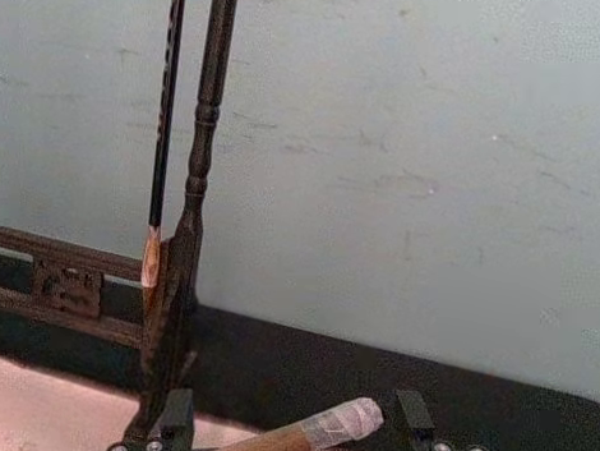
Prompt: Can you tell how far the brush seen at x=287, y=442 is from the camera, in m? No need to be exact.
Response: It's about 0.21 metres away.

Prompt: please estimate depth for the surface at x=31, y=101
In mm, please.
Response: I'd say 453 millimetres.

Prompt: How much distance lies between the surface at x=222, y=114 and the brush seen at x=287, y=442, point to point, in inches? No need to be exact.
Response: Best guess: 12 inches.

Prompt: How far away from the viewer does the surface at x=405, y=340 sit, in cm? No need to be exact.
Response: Depth: 47 centimetres.

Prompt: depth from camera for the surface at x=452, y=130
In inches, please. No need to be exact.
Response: Roughly 16 inches from the viewpoint.

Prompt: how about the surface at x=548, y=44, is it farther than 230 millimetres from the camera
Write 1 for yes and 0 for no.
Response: 1

